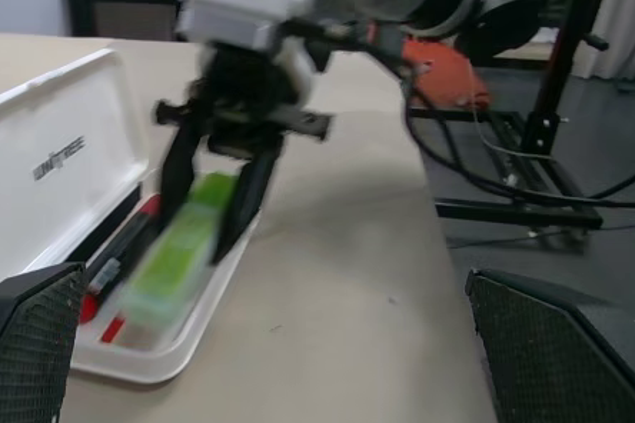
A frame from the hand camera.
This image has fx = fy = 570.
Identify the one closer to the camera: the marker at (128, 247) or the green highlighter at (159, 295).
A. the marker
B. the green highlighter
B
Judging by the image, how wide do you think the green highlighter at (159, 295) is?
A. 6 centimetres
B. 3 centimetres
B
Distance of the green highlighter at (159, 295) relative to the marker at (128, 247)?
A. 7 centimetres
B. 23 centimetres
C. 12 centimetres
A
